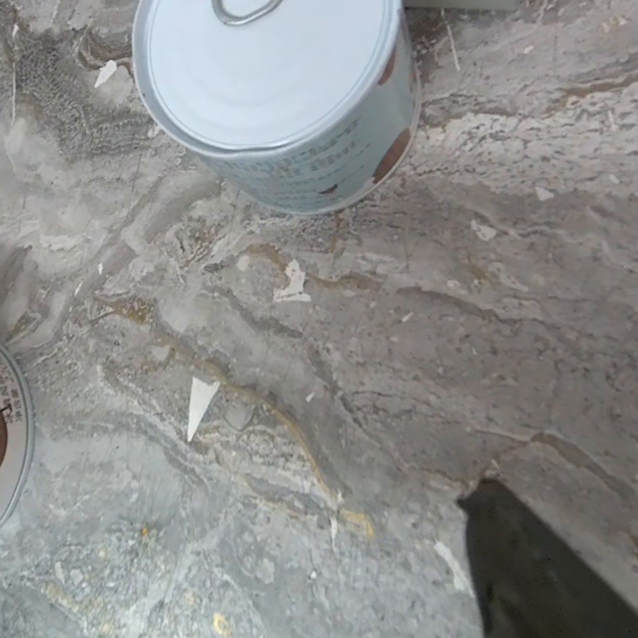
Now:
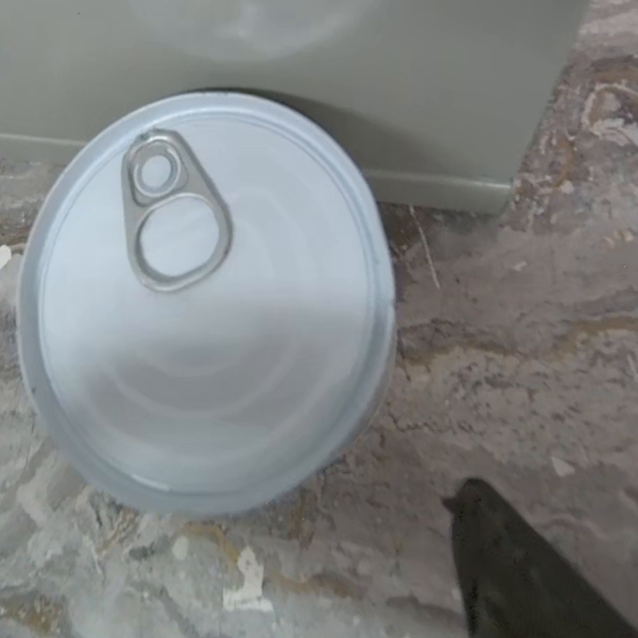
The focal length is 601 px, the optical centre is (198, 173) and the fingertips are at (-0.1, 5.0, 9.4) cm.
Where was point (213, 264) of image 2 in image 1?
[273, 3]
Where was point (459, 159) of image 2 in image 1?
out of view
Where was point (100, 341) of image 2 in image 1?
[192, 62]
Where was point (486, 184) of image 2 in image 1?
out of view
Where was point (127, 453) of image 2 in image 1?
[213, 128]
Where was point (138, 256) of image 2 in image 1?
[219, 5]
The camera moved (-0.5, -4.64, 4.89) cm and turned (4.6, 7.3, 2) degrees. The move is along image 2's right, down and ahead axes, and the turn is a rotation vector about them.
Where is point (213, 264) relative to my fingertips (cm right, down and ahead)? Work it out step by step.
Match in image 1: (273, 3)
Lens distortion: small, but non-square pixels can throw off triangulation
Estimated depth ≈ 11.6 cm
Right of the camera ≈ 0.3 cm
Down from the camera ≈ 1.6 cm
Offset = (right, down, depth) - fingertips = (0.3, 1.6, 11.6) - (-0.1, 5.0, 9.4) = (0.4, -3.4, 2.2) cm
Between the fingers? no
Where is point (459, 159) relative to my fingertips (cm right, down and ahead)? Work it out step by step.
Match in image 1: out of view, so can't triangulate
Estimated depth ≈ 13.7 cm
Right of the camera = (x - centre x) * depth / focal length = (459 - 198) * 13.7 / 601 = 5.9 cm
Down from the camera = (y - centre y) * depth / focal length = (159 - 173) * 13.7 / 601 = -0.3 cm
Offset = (right, down, depth) - fingertips = (5.9, -0.3, 13.7) - (-0.1, 5.0, 9.4) = (6.0, -5.3, 4.3) cm
Between the fingers? no
